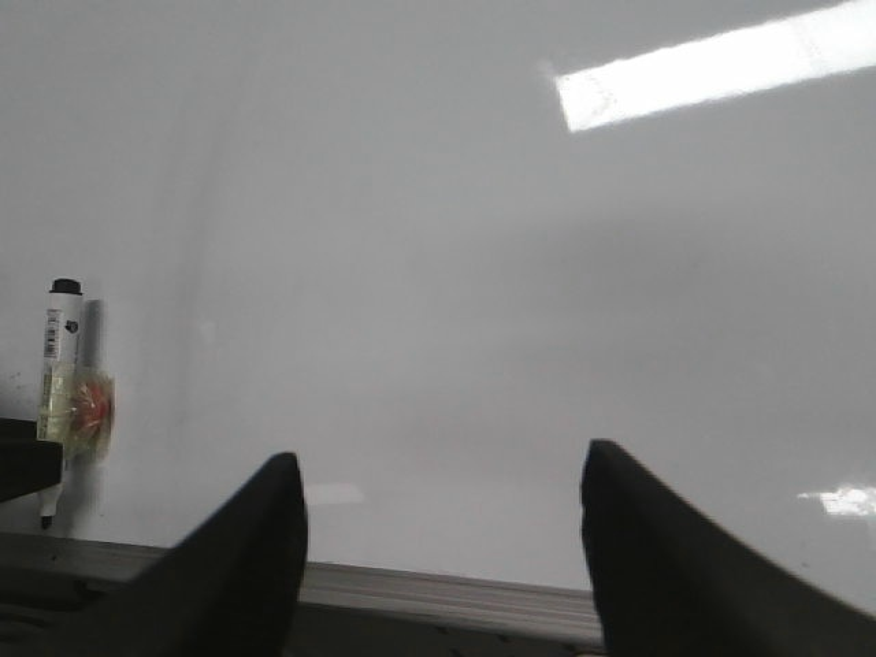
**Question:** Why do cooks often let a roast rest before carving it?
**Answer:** Resting helps the meat hold on to its juices when it is cut.

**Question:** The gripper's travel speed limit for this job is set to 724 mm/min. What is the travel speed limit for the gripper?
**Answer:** The travel speed limit is 724 mm/min.

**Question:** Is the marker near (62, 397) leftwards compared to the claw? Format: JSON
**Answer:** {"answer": true}

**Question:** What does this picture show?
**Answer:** It shows a mostly blank whiteboard-like surface with a taped marker at the left and two dark gripper fingers at the bottom.

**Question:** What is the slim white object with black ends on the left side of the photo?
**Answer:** A whiteboard marker.

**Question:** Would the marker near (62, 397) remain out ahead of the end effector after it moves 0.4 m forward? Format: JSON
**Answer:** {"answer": false}

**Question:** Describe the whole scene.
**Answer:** A glossy, pale grey-white surface like a whiteboard fills most of the view, with bright light reflecting off it at the upper right. A white marker with clear yellowish tape and something red around it is at the left, held by a dark object at the edge. Two dark gripper fingers reach in from the bottom, in front of a grey rail along the board's lower edge.

